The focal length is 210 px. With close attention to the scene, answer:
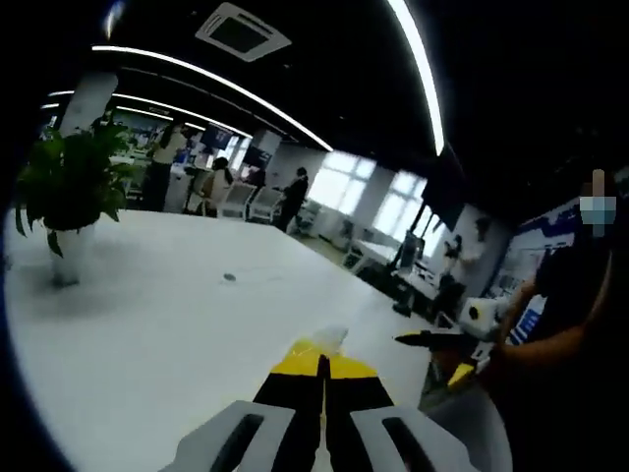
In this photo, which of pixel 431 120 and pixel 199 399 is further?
pixel 431 120

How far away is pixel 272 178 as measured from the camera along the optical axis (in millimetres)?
5798

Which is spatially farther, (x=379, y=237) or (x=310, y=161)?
(x=310, y=161)

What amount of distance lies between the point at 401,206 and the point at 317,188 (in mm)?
2163

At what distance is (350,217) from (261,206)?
2.38 meters

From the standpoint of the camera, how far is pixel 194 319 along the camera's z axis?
0.34 meters

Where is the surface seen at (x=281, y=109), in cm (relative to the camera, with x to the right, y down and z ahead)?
(-85.0, -286.1, 332.0)

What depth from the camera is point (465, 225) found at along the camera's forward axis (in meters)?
3.58

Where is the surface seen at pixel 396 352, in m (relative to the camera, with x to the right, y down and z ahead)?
(0.213, 0.290, 0.544)

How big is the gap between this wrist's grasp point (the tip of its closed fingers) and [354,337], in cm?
46.5

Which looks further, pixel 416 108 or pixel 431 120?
pixel 416 108

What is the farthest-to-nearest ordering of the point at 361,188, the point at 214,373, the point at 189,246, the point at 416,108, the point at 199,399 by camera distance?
the point at 361,188, the point at 416,108, the point at 189,246, the point at 214,373, the point at 199,399

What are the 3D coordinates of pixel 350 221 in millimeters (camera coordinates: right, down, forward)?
(583, -745, 4666)

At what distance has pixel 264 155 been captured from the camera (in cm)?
332.4

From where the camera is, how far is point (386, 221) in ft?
14.48

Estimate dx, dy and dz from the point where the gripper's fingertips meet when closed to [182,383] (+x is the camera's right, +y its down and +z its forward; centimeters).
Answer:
(-20.9, 14.1, 8.7)

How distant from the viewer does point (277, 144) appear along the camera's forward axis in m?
5.50

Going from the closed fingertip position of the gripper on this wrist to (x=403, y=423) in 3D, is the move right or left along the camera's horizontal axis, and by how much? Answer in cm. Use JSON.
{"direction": "right", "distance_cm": 2.7}

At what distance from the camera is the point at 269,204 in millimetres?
3055

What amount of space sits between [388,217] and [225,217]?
336.9cm

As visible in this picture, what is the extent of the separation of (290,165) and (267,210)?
3.10 m

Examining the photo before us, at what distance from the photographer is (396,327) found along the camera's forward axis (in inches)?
27.48

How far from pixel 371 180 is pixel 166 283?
189.96 inches

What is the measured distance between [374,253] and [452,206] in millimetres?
1242

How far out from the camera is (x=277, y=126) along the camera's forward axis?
4706 millimetres

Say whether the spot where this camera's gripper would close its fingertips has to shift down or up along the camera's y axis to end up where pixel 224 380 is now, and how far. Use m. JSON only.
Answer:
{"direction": "down", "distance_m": 0.150}

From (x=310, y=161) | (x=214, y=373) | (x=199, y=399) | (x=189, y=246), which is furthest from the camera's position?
(x=310, y=161)
